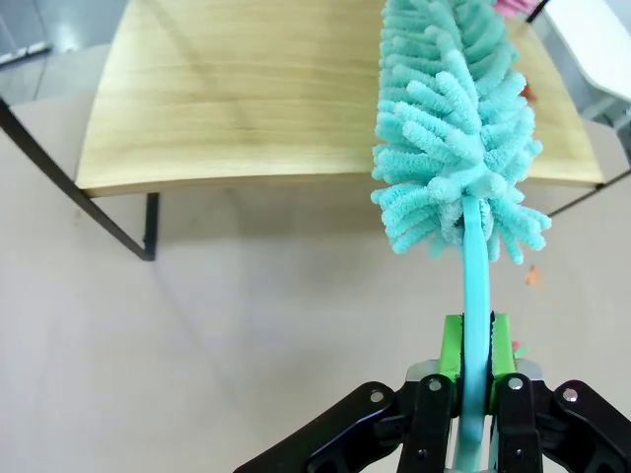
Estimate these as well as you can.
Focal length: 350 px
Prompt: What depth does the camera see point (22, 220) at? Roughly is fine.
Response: Approx. 0.25m

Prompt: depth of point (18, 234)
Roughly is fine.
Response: Approx. 0.25m

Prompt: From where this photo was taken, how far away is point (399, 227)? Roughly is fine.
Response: Approx. 0.16m

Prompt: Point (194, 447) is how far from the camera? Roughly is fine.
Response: Approx. 0.26m

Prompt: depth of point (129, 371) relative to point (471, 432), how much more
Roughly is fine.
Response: Approx. 0.15m

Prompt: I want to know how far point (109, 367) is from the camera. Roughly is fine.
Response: Approx. 0.25m

